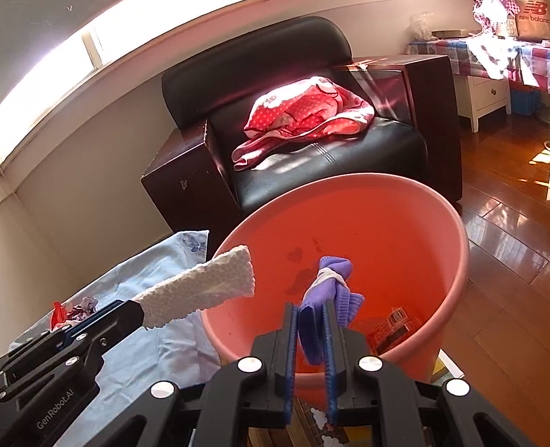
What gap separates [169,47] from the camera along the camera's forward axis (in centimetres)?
101.6

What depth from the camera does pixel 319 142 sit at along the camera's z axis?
2.714ft

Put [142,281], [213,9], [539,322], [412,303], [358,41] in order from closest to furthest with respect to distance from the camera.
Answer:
[412,303]
[142,281]
[539,322]
[213,9]
[358,41]

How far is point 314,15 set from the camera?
1.117 meters

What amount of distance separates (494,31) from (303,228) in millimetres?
1551

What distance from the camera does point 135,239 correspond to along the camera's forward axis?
56.41 inches

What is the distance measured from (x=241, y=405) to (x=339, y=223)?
278 millimetres

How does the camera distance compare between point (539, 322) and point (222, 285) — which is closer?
point (222, 285)

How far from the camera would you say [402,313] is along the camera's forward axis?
1.025 feet

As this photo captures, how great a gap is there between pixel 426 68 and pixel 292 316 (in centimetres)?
80.1

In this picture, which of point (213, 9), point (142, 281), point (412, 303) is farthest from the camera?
point (213, 9)

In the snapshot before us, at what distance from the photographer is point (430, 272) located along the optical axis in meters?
0.250

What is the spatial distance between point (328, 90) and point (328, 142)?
234 millimetres

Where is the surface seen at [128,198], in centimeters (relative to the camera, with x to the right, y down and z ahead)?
(-74.9, -13.0, 131.4)

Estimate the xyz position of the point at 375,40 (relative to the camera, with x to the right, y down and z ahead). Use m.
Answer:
(0.521, -1.027, 1.275)

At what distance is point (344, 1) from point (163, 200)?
1.302 metres

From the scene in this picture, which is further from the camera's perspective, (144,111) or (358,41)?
(358,41)

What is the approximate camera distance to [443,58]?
611mm

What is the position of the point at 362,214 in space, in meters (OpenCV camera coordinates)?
(0.096, -0.010, 0.306)

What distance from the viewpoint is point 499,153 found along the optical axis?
1.025 m

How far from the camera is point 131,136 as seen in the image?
3.869ft

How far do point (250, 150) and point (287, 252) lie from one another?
0.625m

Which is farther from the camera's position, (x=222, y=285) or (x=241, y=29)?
(x=241, y=29)
